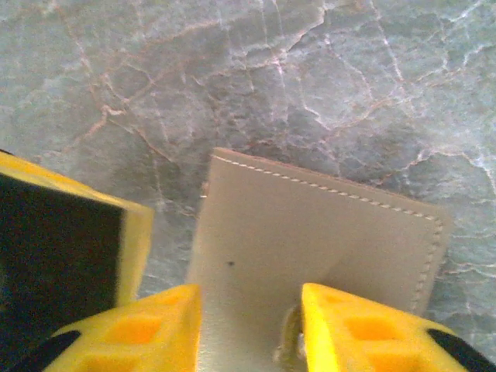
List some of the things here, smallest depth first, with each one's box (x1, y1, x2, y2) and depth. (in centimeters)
black and yellow box: [0, 152, 153, 370]; 7.0 cm
beige leather wallet: [188, 149, 451, 372]; 10.0 cm

